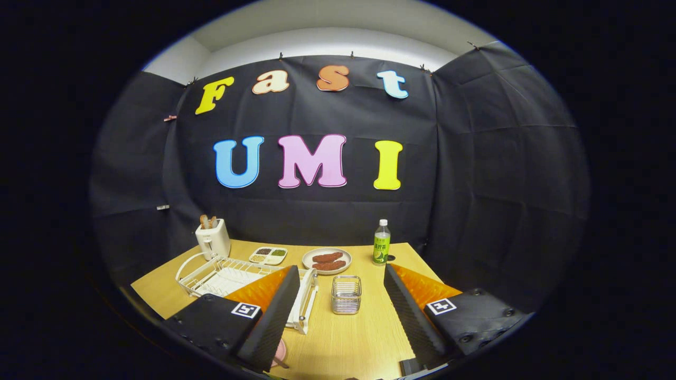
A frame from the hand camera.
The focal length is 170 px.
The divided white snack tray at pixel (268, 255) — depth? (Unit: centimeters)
~67.9 cm
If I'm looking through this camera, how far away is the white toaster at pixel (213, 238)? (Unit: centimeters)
~55.4 cm
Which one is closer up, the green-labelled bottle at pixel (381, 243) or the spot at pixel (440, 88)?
The green-labelled bottle at pixel (381, 243)
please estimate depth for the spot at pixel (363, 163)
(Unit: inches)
~34.6 in
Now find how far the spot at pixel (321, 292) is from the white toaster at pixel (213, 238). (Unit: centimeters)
~50.7 cm
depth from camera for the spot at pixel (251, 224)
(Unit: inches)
~33.7 in
